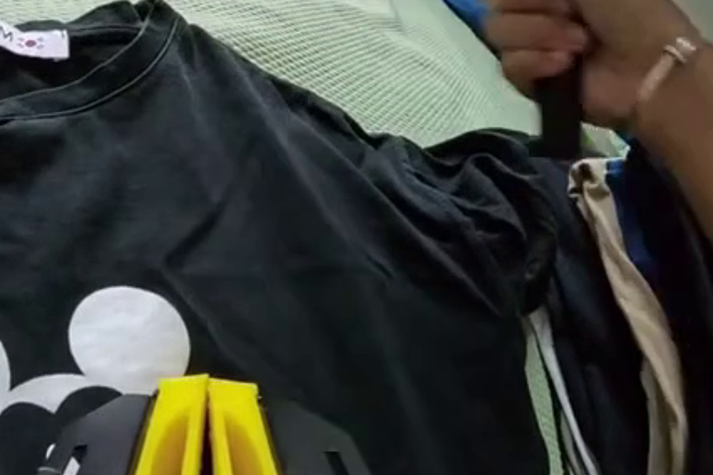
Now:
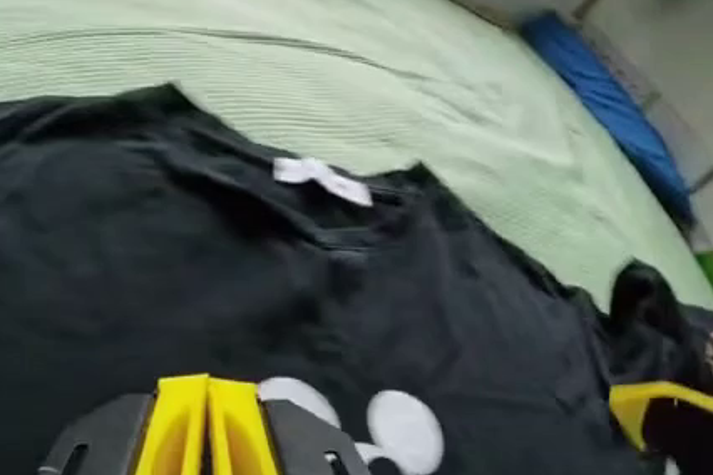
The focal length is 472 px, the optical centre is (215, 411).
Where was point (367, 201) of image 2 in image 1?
[66, 51]
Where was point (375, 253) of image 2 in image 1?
[81, 114]
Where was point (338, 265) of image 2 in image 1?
[14, 138]
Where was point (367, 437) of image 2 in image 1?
[69, 361]
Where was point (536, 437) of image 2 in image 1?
[348, 313]
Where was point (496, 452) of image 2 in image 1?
[286, 343]
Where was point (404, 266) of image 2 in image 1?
[128, 123]
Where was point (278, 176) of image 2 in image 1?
out of view
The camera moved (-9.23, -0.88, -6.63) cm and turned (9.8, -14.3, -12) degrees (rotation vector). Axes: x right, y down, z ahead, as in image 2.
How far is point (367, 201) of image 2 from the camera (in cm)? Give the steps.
Match in image 1: (66, 51)
Lens distortion: too large to triangulate
Depth ~ 30.7 cm
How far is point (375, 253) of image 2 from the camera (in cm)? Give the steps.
Match in image 1: (81, 114)
Lens distortion: too large to triangulate
Depth ~ 29.7 cm
